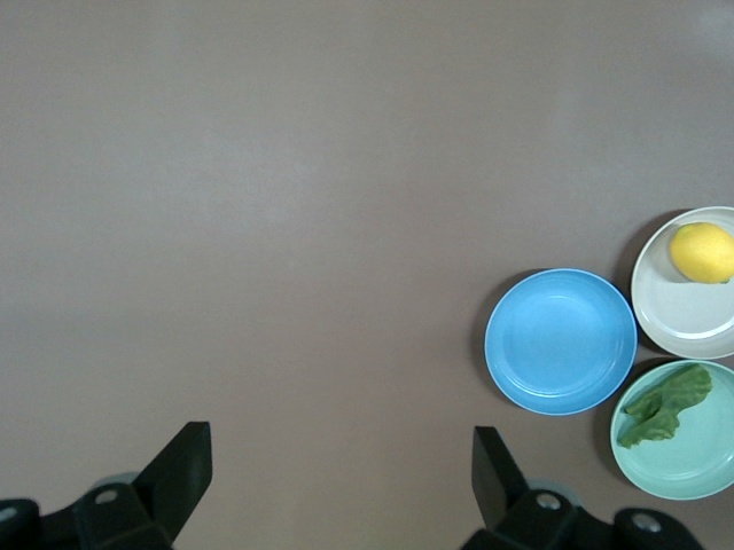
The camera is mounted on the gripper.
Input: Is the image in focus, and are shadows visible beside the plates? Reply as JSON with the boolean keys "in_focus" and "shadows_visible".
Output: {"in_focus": true, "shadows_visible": true}
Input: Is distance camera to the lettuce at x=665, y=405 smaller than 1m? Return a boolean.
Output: True
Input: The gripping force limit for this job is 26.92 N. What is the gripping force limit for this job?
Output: The gripping force limit is 26.92 N.
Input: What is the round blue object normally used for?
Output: Holding or serving food
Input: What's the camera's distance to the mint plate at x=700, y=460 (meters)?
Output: 0.616m
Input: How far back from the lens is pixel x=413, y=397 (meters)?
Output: 0.624m
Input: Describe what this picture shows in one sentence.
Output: A black two-fingered gripper is over a plain greyish-brown surface with three plates on the right: an empty blue one, a white one holding a lemon, and a mint green one holding a lettuce leaf.
